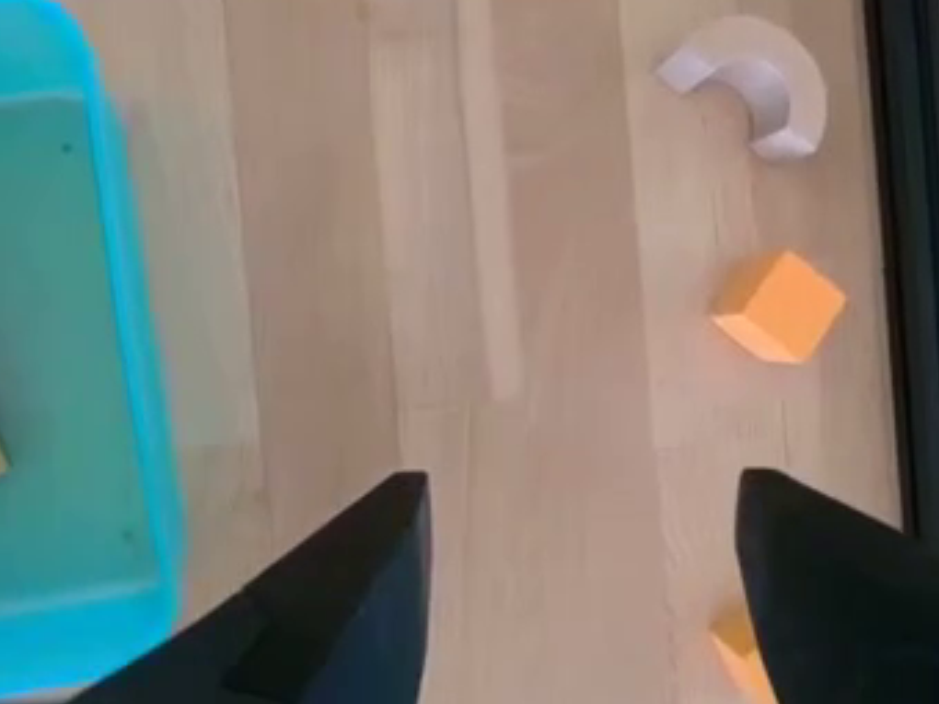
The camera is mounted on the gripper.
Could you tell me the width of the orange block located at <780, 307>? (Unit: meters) 0.040
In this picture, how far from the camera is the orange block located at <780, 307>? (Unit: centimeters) 31.4
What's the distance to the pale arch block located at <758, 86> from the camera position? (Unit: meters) 0.325
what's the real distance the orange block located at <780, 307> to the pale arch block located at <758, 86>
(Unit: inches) 3.2
